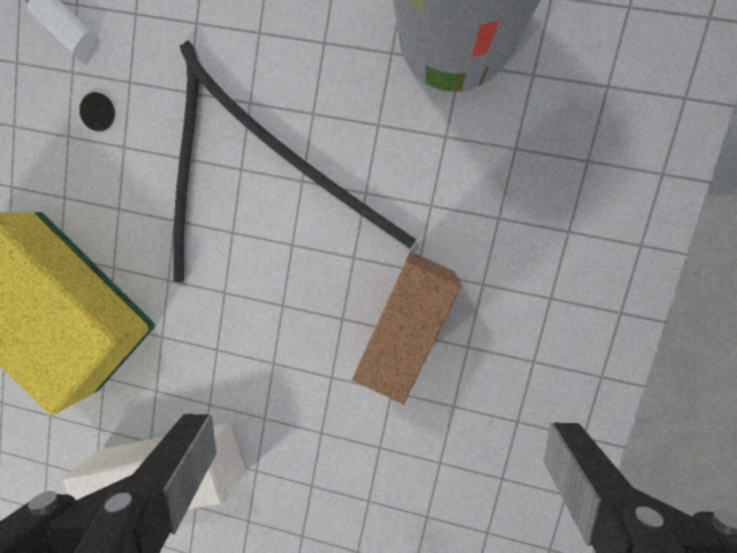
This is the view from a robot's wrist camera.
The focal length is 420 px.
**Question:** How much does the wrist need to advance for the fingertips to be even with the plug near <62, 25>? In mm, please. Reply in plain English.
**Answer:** The remaining forward travel before the fingers are even with the plug near <62, 25> is 194 millimetres.

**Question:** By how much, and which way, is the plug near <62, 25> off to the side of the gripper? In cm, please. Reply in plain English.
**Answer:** The arm's lateral step to align the jaws with the plug near <62, 25> is 19.5 centimetres to the left.

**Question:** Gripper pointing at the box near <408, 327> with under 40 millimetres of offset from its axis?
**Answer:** Yes.

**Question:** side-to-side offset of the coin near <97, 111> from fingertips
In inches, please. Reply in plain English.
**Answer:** Compared with the fingertips, the coin near <97, 111> sits off to the side by 7.2 inches to the left.

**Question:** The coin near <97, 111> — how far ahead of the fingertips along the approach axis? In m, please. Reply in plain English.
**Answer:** The fingertips would draw even with the coin near <97, 111> after a forward move of 0.193 metres.

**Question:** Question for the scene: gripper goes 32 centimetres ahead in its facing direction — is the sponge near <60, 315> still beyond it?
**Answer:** No.

